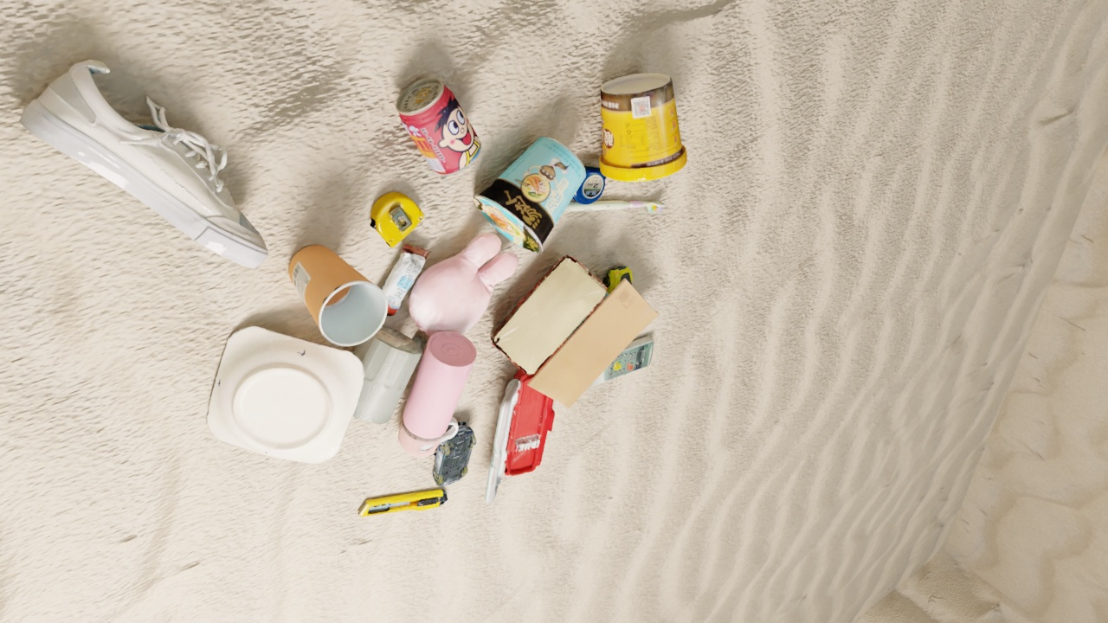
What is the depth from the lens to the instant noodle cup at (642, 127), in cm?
105.3
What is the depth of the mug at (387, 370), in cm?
102.9
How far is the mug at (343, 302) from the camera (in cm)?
89.0
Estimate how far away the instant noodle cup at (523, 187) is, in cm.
101.1
